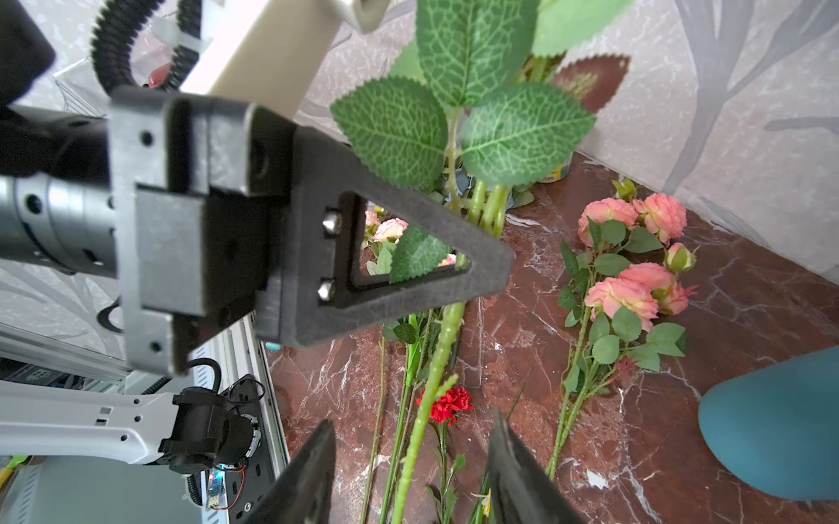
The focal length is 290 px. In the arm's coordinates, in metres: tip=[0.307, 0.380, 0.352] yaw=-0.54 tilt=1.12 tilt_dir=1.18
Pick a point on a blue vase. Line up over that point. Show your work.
Blue vase: at (744, 428)
Where the gripper would land: (494, 480)
Gap right in the image ≈ 0.230 m
Gap up in the image ≈ 0.032 m
Image right, in the arm's axes = (cos(yaw), sin(yaw)) = (cos(-0.54), sin(-0.54)) = (0.858, -0.514)
Image up, in the arm's axes = (-sin(yaw), cos(yaw)) = (0.514, 0.858)
Move = gap right × image right + gap up × image up = 0.230 × (0.858, -0.514) + 0.032 × (0.514, 0.858) = (0.214, -0.091) m
New position = tip + move = (0.307, 0.380) + (0.214, -0.091) = (0.521, 0.289) m
Distance to move = √(0.214² + (-0.091)²) = 0.233 m
Lined up before the move (within 0.02 m)? 0.233 ≥ 0.02, so no
